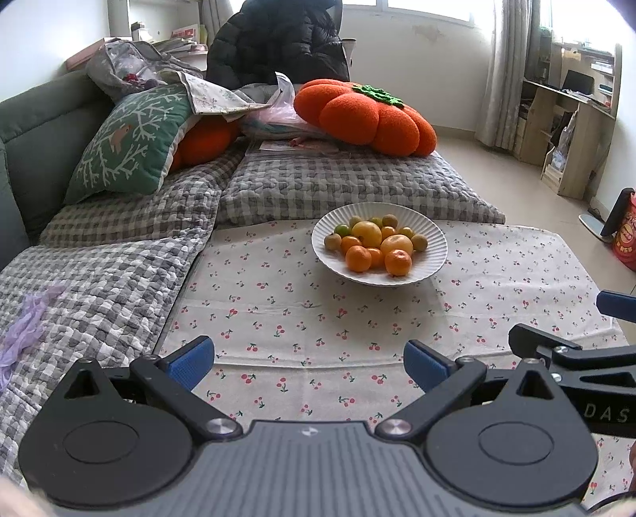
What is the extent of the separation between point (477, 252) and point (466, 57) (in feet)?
7.56

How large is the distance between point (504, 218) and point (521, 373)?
2.052 ft

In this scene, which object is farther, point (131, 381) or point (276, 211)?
point (276, 211)

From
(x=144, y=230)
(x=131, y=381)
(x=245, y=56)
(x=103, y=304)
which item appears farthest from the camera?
(x=245, y=56)

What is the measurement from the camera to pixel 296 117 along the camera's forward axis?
0.70 m

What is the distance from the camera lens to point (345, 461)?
4.9 centimetres

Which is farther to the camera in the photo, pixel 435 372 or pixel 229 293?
pixel 229 293

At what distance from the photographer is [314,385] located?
1.048 feet

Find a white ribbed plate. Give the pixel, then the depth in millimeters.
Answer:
(431, 258), 419 millimeters

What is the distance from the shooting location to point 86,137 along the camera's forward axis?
2.097 feet

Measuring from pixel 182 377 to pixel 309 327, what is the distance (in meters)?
0.28

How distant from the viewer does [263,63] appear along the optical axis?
1.03 m

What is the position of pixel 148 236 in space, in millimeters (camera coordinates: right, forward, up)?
(-310, 509, 67)

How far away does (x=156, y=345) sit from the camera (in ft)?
1.18

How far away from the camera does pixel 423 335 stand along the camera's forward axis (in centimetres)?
35.8

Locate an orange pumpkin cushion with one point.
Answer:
[365,115]

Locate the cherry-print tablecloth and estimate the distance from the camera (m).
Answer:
[309,318], 0.392 m

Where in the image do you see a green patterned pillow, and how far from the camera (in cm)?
(131, 139), 49.6 cm

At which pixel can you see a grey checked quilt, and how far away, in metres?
[99,286], 0.358 metres

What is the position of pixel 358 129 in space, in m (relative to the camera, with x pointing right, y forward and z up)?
(0.104, 0.566, 0.300)

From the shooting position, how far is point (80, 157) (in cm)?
62.1

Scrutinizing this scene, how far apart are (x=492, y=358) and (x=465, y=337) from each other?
0.160 ft
